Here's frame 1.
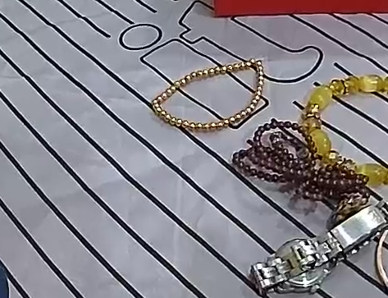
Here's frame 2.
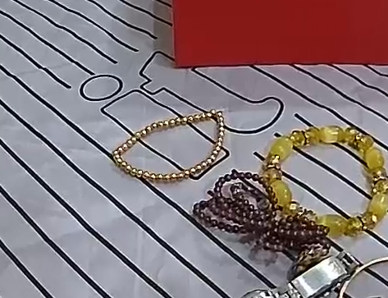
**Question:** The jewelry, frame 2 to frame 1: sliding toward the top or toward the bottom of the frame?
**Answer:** toward the top

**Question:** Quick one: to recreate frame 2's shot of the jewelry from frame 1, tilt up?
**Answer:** yes

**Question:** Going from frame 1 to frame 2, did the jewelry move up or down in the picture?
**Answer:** down

